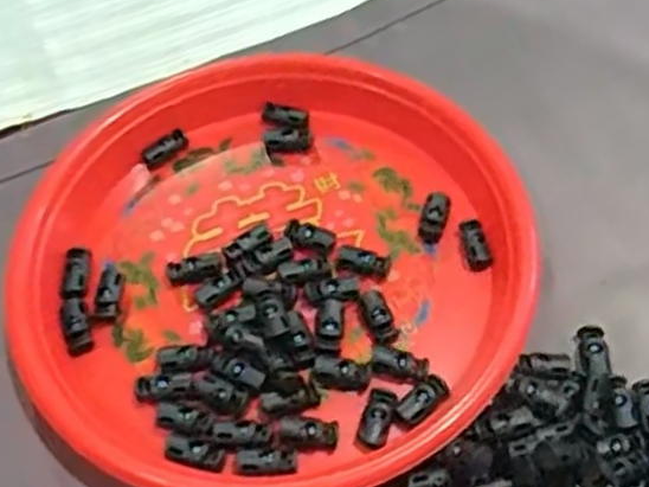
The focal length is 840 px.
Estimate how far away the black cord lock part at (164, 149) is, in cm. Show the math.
Edge pixels: (142, 163), (186, 135)
Physical size ≈ 2.9 cm
Size in the image = √((186 − 142)² + (163 − 135)²) = 52 px
Depth = focal length × physical size / size in the image = 840 × 2.9 / 52 = 46.8 cm
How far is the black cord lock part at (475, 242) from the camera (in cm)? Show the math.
Edge pixels: (467, 220), (482, 270)
Physical size ≈ 2.8 cm
Size in the image = √((482 − 467)² + (270 − 220)²) = 52 px
Depth = focal length × physical size / size in the image = 840 × 2.8 / 52 = 45.2 cm
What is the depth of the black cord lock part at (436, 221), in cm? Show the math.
Edge pixels: (440, 192), (426, 245)
Physical size ≈ 2.9 cm
Size in the image = √((440 − 426)² + (245 − 192)²) = 55 px
Depth = focal length × physical size / size in the image = 840 × 2.9 / 55 = 44.3 cm
